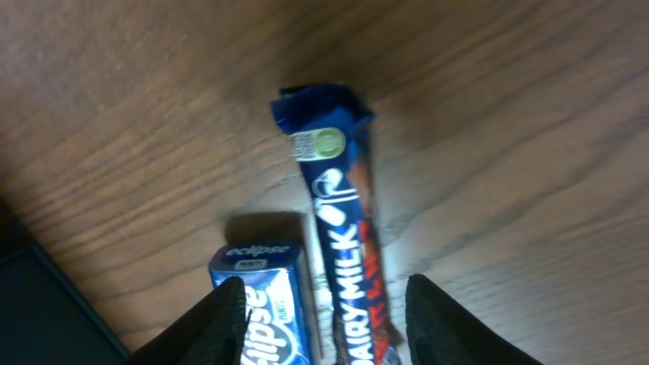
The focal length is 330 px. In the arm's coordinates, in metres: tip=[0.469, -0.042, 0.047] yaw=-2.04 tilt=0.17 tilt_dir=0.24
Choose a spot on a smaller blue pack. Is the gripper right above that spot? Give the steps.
Smaller blue pack: pixel (269, 264)
Spot straight below the gripper: (329, 253)
Error right in the picture: about -0.026 m
Error up in the picture: about -0.012 m
Picture right, in the arm's axes = (cos(yaw), sin(yaw)) = (cos(-2.04), sin(-2.04)) = (-0.452, -0.892)
Picture up, in the arm's axes = (-sin(yaw), cos(yaw)) = (0.892, -0.452)
Move = error right * picture right + error up * picture up = -0.026 * (-0.452, -0.892) + (-0.012) * (0.892, -0.452) = (0.001, 0.029) m
Target = tip + move = (0.469, -0.042) + (0.001, 0.029) = (0.470, -0.013) m
Length of the move = sqrt(0.001^2 + 0.029^2) = 0.029 m
Lined up (within 0.02 m)? 0.029 >= 0.02, so no
